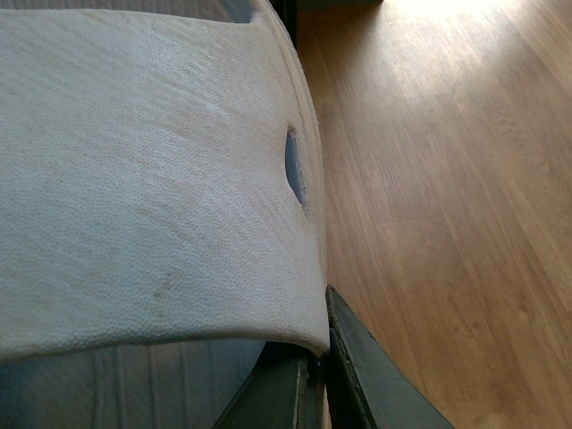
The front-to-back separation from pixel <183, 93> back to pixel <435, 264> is forty-five centimetres.
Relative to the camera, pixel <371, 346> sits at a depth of seven centimetres.
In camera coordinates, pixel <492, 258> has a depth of fifty-two centimetres.
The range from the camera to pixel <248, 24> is eight centimetres.
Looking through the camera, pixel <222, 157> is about seven centimetres away.
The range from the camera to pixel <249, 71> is eight centimetres.
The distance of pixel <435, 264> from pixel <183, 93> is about fifty-two centimetres.
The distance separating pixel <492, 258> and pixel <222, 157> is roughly fifty-five centimetres.
